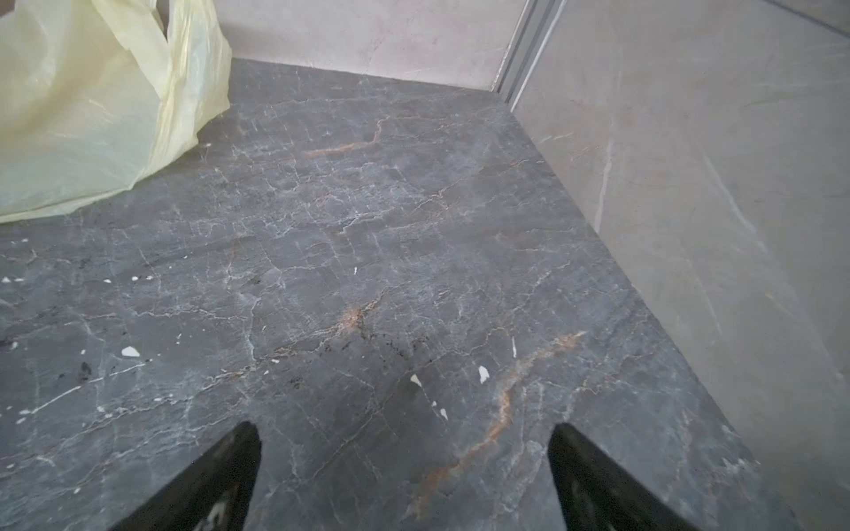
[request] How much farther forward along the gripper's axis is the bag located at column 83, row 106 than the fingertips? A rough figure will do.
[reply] 19 cm
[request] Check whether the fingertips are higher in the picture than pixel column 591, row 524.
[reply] yes
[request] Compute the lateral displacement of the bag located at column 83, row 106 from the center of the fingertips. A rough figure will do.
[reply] 23 cm to the left
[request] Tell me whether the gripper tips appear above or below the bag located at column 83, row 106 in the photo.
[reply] below
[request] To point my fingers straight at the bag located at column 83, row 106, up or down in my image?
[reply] up
